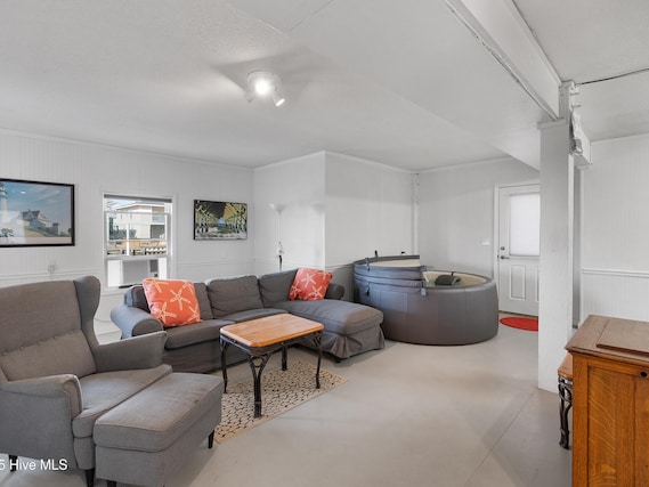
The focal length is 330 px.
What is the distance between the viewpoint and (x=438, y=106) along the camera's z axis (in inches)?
96.0

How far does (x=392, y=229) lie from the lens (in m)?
6.05

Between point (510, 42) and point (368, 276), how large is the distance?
323cm

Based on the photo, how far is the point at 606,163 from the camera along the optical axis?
4.17m

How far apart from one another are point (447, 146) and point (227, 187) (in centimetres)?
368

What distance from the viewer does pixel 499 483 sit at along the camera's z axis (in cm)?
177

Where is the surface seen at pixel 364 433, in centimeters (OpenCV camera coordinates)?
(27, 128, 223)

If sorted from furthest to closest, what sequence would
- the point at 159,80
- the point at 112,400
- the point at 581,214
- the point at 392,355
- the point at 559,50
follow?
1. the point at 581,214
2. the point at 392,355
3. the point at 159,80
4. the point at 559,50
5. the point at 112,400

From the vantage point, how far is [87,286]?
7.71 feet

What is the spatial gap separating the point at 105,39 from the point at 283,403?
2.80 meters

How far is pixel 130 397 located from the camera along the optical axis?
188 cm

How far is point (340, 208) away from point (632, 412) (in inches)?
165

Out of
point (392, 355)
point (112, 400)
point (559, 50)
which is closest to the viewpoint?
point (112, 400)

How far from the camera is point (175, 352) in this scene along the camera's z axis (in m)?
3.01

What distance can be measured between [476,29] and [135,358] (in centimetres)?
275

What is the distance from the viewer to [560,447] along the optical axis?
204 centimetres

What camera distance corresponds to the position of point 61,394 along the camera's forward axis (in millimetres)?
1671

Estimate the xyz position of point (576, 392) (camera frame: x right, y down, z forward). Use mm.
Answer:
(983, 582, 1282)

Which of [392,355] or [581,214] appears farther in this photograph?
[581,214]

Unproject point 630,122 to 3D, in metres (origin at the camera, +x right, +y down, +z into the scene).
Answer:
(3.29, -1.30, 3.53)

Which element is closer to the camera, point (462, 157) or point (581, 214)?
point (581, 214)

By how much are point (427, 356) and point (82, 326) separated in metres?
3.17

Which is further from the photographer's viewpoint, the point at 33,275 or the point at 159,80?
the point at 33,275
